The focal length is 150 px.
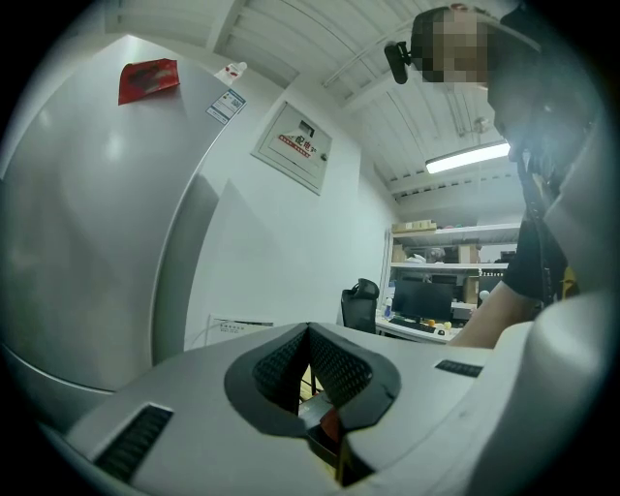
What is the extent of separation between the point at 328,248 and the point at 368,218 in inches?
39.22

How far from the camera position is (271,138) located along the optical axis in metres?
0.678

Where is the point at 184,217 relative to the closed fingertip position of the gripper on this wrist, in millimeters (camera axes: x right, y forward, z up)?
(-498, 355, 177)

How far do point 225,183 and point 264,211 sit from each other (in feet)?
0.720

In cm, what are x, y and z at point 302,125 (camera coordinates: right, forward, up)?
(-4.6, 80.8, 82.8)

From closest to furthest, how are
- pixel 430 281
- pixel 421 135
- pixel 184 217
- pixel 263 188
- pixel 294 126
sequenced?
pixel 184 217 < pixel 263 188 < pixel 294 126 < pixel 421 135 < pixel 430 281

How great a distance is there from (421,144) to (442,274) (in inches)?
72.01

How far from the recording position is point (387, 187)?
7.026 ft

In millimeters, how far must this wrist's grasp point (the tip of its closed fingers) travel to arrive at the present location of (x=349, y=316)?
1015

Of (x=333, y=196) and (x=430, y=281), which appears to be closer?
(x=333, y=196)

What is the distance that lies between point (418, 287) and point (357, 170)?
50.93 inches

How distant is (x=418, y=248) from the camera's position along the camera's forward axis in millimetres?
2035

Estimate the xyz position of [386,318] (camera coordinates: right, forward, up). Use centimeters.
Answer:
(80.1, 135.1, -72.9)

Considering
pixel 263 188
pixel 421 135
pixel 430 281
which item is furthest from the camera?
pixel 430 281

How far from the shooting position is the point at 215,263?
1.741ft

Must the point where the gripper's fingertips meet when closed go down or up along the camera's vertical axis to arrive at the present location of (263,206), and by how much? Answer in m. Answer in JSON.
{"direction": "up", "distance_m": 0.254}

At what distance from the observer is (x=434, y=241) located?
1685 mm

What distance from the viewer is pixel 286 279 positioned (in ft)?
2.386

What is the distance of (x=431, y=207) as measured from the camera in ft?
6.538

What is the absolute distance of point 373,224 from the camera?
1728 millimetres

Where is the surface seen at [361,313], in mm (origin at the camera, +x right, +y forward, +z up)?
(425, 1100, -527)

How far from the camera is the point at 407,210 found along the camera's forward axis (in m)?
2.306

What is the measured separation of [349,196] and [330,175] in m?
0.223

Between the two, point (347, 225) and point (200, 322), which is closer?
point (200, 322)

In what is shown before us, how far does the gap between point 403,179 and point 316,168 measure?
1.974 m

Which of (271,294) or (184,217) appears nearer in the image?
(184,217)

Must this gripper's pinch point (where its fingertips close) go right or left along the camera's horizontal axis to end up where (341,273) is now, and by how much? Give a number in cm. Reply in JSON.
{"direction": "right", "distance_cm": 21.3}
